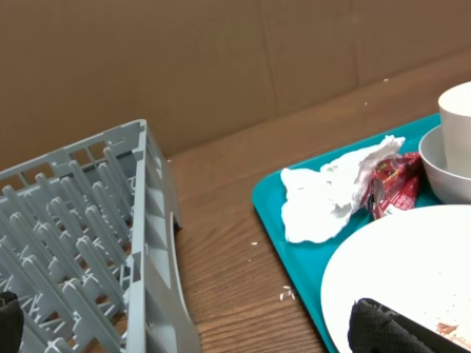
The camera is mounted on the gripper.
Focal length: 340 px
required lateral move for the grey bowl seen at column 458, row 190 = right
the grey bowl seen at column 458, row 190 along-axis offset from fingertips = 17.9 centimeters
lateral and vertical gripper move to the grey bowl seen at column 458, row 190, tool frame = right 22.2 centimeters / down 4.9 centimeters
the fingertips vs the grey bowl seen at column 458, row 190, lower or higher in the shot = lower
